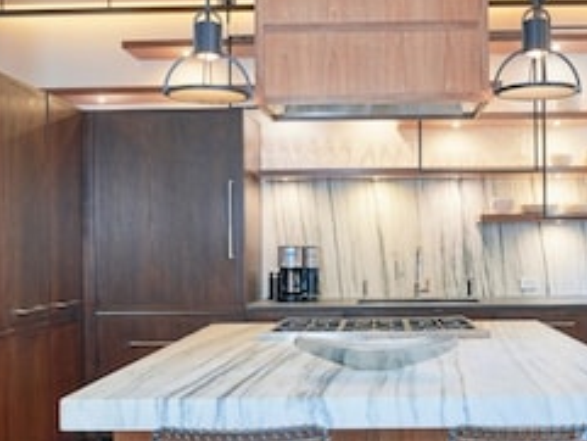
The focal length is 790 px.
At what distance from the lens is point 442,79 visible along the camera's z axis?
9.72 feet

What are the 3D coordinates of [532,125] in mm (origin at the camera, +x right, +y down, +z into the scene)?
(1584, -627, 5088)

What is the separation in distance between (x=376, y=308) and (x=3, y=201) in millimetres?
2105

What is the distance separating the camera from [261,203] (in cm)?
540

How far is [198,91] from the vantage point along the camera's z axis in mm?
2983

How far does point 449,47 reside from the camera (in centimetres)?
297

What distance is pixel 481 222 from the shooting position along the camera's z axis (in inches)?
205

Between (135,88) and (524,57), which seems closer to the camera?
(524,57)

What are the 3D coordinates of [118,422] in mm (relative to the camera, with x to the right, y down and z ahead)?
(-422, 495, 1954)

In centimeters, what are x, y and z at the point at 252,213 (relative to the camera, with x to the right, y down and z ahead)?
(-25, -4, 505)

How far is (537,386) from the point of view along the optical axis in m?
1.98

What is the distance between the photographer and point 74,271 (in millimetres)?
4795

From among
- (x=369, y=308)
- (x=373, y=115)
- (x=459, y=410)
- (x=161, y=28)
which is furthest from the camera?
(x=161, y=28)

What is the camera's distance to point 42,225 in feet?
14.5

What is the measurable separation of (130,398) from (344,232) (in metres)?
3.46

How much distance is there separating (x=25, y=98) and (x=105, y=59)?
142 centimetres

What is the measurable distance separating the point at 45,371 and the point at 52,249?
2.19 feet

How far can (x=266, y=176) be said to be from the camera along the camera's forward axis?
5247 mm

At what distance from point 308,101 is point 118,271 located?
7.55 feet

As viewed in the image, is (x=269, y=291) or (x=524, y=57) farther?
(x=269, y=291)

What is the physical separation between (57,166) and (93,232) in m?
0.51

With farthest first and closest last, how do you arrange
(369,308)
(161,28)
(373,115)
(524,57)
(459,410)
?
1. (161,28)
2. (369,308)
3. (373,115)
4. (524,57)
5. (459,410)
